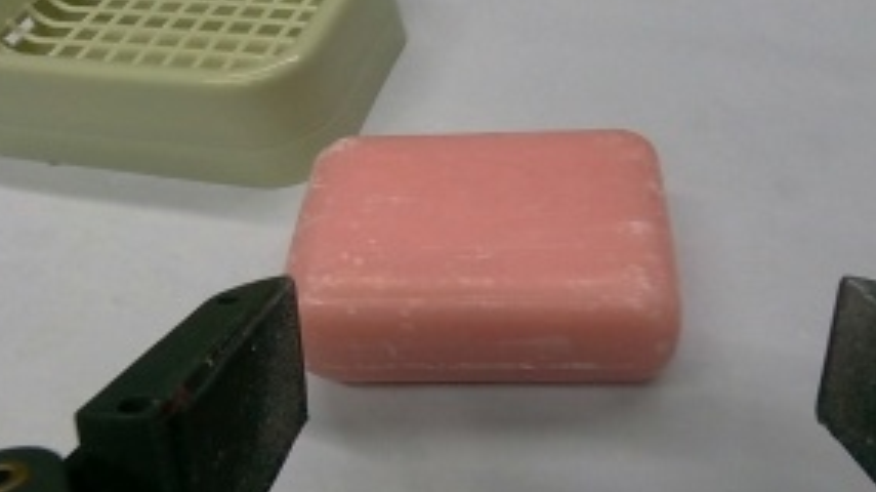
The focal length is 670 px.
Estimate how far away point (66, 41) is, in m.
0.20
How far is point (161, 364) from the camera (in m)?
0.07
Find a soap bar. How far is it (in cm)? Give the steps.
Position in the image: (487, 253)
Edge pixels: (290, 256), (674, 256)
Apparent span = 674 - 290 = 384 px
Actual span ≈ 7.5 cm
Depth = focal length · actual span / apparent span = 670 · 7.5 / 384 = 13.1 cm
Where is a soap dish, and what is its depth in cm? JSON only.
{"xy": [170, 44], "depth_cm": 20.4}
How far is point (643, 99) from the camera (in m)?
0.20
